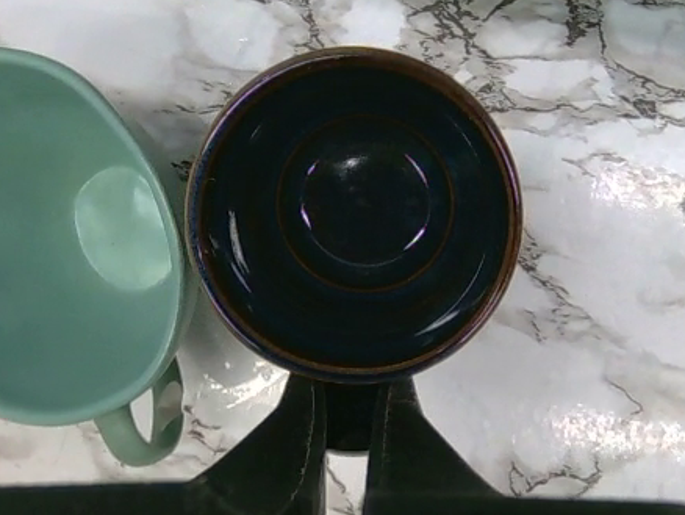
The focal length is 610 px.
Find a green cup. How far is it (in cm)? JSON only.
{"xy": [41, 288], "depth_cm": 19.4}
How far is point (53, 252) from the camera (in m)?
0.201
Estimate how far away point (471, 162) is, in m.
0.121
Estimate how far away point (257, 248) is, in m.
0.127
